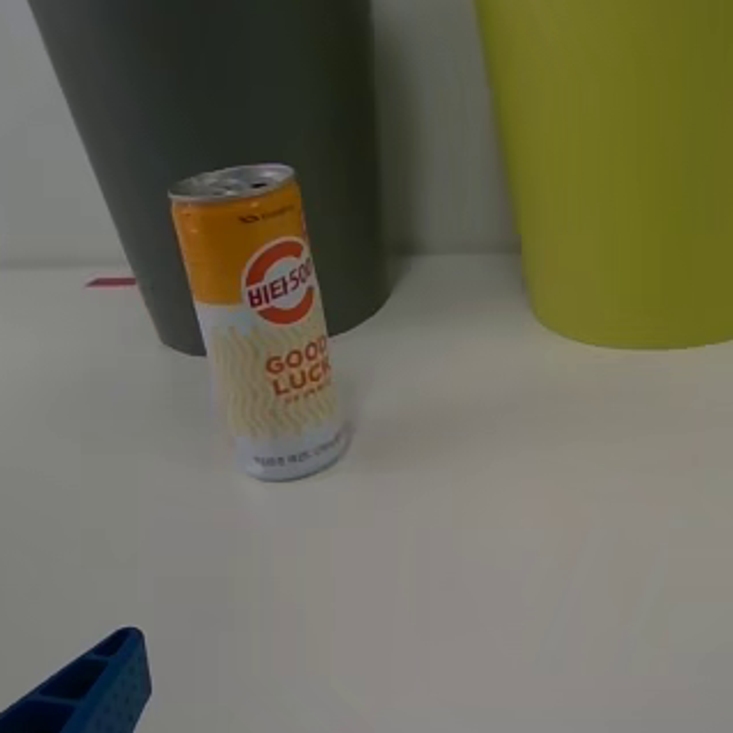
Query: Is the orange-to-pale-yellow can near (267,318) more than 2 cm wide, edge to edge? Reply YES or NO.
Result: YES
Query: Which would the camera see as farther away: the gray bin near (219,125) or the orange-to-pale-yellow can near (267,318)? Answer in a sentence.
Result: It would be the gray bin.
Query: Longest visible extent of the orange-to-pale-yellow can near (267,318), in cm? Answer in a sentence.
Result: I'd guess 14.0 cm.
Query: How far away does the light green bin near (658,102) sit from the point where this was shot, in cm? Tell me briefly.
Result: Estimated at 43.3 cm.
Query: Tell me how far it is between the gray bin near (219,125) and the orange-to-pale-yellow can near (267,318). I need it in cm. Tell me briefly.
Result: About 16.7 cm, straight-line.
